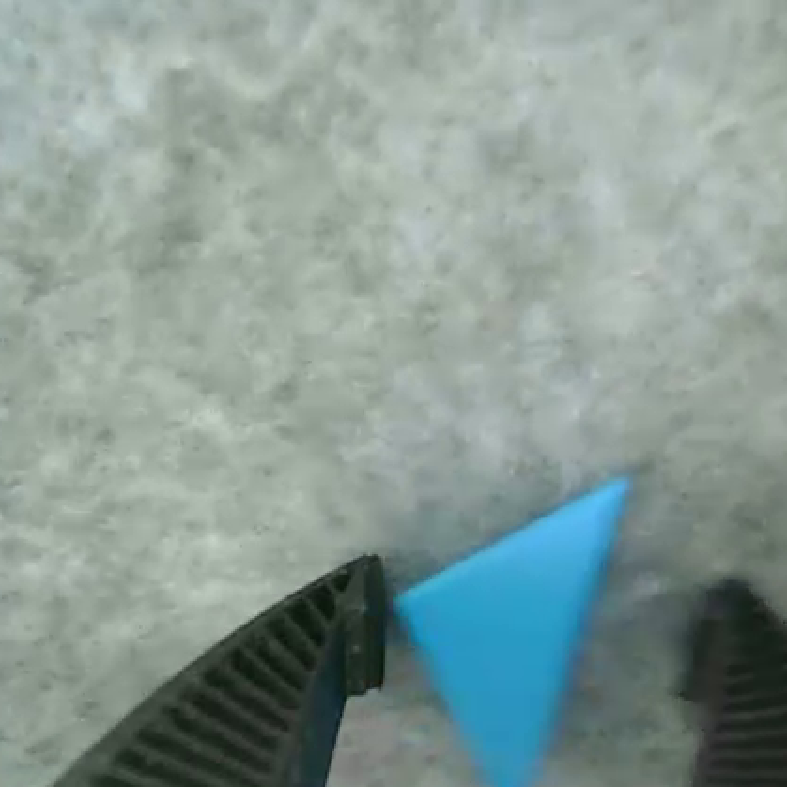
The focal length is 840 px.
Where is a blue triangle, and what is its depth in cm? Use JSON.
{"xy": [494, 624], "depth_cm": 11.0}
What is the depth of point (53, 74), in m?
0.108
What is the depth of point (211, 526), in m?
0.121
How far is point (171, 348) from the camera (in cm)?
11.5
